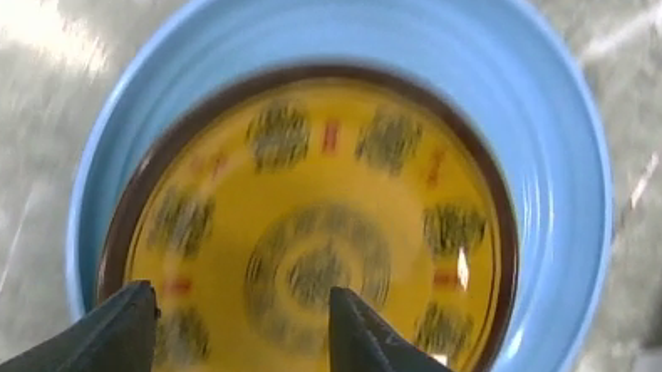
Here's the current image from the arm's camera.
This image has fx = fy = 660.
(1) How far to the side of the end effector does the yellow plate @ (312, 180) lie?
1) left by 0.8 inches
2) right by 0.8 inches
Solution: 2) right by 0.8 inches
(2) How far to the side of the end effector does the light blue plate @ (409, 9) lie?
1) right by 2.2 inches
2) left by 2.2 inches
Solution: 1) right by 2.2 inches
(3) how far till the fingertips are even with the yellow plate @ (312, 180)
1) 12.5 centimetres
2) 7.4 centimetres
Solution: 2) 7.4 centimetres
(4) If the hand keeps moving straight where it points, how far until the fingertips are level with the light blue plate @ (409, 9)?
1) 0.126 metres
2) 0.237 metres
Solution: 1) 0.126 metres
